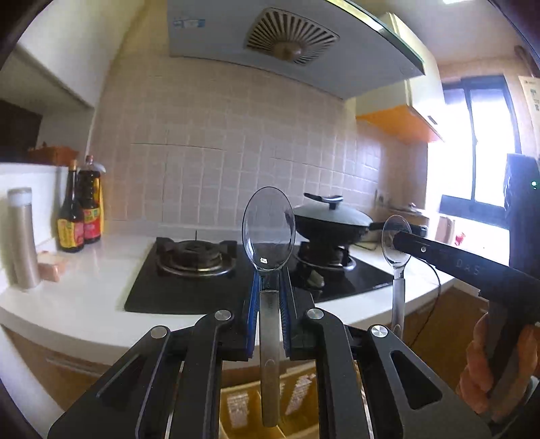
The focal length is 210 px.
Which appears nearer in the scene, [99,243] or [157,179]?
[99,243]

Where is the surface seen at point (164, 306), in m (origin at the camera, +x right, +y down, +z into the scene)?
(-0.189, 0.146, 0.316)

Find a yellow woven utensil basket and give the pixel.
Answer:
(297, 402)

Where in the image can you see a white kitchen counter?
[84, 297]

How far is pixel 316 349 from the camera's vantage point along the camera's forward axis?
0.066 meters

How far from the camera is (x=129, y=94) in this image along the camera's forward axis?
566mm

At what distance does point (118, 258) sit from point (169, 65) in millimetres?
768

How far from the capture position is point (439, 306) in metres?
0.569

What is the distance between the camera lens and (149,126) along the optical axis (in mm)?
637

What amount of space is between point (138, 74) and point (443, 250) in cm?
104.3

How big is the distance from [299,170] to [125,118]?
0.791 metres

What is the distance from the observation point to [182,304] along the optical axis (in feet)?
1.101

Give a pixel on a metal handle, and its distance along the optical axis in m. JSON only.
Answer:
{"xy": [270, 354], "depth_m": 0.101}

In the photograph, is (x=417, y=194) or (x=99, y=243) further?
(x=417, y=194)

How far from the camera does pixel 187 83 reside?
25.60 inches

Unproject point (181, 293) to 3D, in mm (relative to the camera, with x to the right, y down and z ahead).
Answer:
(-177, 138, 372)

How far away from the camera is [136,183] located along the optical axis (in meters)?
0.668

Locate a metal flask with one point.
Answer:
[22,240]

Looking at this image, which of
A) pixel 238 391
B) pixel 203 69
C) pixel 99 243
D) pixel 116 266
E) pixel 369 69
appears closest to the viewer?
pixel 238 391

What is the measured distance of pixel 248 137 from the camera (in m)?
0.793

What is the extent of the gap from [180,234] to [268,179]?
0.426 m
